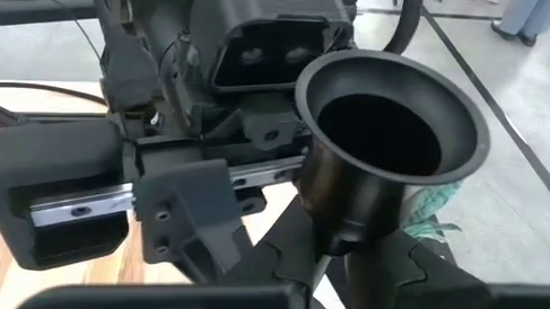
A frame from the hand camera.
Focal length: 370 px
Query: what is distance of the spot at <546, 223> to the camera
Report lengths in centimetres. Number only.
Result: 163.6
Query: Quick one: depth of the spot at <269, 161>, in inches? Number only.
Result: 6.1
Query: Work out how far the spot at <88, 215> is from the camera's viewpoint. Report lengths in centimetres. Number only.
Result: 13.4
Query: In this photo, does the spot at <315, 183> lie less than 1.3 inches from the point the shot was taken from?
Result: No.
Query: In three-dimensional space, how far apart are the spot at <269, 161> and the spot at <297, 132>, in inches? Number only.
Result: 0.7
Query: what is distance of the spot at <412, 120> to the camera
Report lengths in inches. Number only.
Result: 3.5
